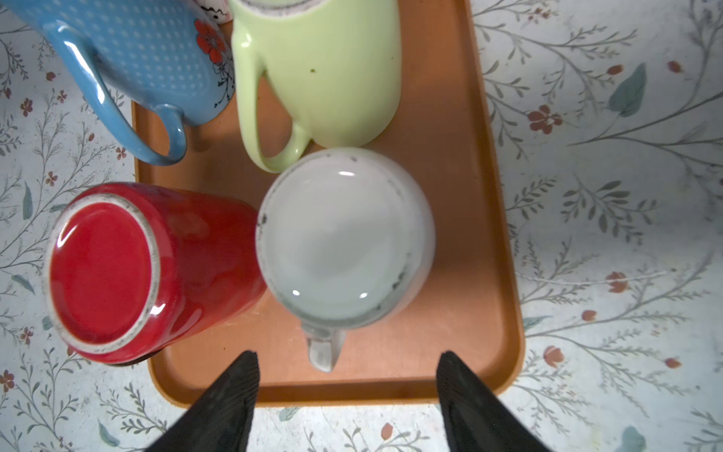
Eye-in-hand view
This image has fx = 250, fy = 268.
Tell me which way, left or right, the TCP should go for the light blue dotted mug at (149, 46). left
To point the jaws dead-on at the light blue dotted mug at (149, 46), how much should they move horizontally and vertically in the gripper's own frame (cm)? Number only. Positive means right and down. -11.4, -10.6
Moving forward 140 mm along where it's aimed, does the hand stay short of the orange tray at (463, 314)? No
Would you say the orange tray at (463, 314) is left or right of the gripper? right
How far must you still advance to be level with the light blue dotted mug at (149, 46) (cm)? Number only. 11.5
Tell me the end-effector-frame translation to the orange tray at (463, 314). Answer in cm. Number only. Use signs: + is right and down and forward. 7.7, 3.9, 6.0
